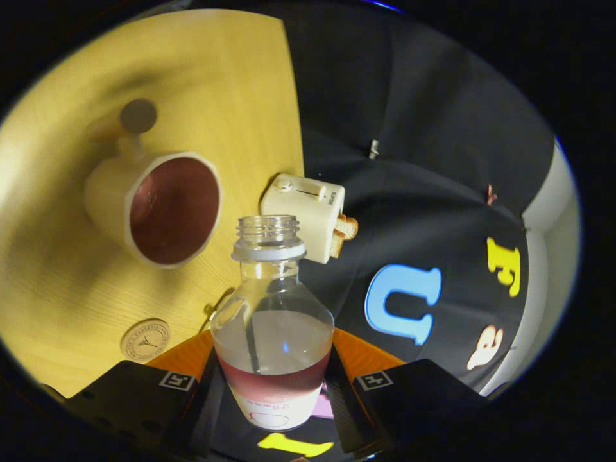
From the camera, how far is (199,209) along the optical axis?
0.15 meters

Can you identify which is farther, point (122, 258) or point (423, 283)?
point (423, 283)

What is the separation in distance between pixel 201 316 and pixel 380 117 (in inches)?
46.22

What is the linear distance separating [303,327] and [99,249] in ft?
0.67

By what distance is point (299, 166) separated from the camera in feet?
2.14

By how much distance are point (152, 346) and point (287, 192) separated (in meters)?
0.40

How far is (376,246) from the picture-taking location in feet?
2.57

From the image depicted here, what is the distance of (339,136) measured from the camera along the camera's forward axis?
103.1 centimetres

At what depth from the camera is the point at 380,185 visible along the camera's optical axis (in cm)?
97.9

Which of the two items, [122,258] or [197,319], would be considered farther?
[197,319]

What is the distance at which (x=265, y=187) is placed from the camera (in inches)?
18.02

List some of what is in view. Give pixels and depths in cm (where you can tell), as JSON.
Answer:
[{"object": "cup", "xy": [154, 205]}, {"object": "cream toaster", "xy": [305, 215], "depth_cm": 39.7}, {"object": "bottle", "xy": [273, 327], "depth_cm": 7.8}, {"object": "worktop", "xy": [54, 282]}, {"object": "round coaster", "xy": [145, 340], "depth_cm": 17.8}]

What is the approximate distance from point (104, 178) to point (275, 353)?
0.15 metres

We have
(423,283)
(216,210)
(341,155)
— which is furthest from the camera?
(341,155)

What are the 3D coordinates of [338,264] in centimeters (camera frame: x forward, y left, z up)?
(74.2, -11.1, -13.7)

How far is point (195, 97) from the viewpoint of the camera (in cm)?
19.2

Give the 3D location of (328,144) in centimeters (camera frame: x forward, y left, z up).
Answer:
(111.1, -12.9, 56.5)

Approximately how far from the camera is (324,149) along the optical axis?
112.8cm
